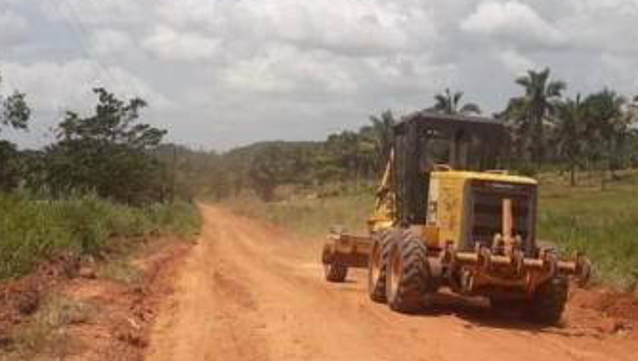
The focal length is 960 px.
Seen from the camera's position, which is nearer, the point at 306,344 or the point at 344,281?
the point at 306,344

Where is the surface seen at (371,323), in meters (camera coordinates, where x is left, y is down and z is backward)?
(-0.65, 1.78, -11.90)

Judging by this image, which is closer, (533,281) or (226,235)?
(533,281)

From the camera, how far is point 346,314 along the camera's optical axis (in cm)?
1277

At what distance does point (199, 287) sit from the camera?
16.3m

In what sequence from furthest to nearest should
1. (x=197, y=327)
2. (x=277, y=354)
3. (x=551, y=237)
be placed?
(x=551, y=237) > (x=197, y=327) > (x=277, y=354)

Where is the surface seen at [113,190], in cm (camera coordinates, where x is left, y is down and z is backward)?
(899, 42, -4184)

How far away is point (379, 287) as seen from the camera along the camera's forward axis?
14218mm

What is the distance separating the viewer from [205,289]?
16.0 meters

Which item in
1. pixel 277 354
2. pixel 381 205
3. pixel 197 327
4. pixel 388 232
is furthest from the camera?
pixel 381 205

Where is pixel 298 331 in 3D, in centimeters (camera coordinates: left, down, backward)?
(24, 179, -1130)

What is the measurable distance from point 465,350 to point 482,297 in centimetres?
371

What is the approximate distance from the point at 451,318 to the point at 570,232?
12669 mm

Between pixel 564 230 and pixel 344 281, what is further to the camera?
pixel 564 230

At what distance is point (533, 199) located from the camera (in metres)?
13.2

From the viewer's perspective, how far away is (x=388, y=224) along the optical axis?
16.3 m

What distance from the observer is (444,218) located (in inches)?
537

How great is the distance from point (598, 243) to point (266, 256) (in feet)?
27.9

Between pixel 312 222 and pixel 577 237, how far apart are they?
2139cm

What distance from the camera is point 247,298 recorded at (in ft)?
47.7

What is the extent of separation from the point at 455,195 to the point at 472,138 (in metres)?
1.81

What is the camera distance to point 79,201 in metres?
25.6

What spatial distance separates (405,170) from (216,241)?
1865 cm
